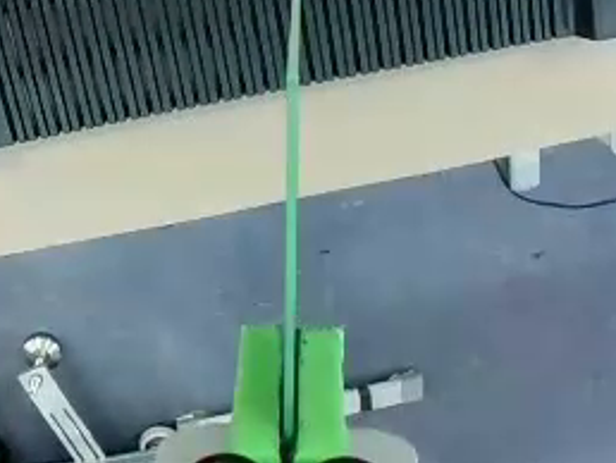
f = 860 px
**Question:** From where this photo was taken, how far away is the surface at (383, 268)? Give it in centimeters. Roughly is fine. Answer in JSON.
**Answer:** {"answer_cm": 171}

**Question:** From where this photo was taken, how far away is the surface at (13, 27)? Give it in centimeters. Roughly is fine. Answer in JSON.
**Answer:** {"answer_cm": 52}

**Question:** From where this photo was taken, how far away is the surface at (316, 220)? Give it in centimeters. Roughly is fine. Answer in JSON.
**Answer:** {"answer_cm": 165}

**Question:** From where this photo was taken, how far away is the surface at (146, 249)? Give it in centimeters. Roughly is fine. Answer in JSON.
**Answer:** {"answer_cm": 163}

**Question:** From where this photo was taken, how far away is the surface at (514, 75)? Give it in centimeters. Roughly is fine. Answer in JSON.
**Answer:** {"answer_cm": 60}

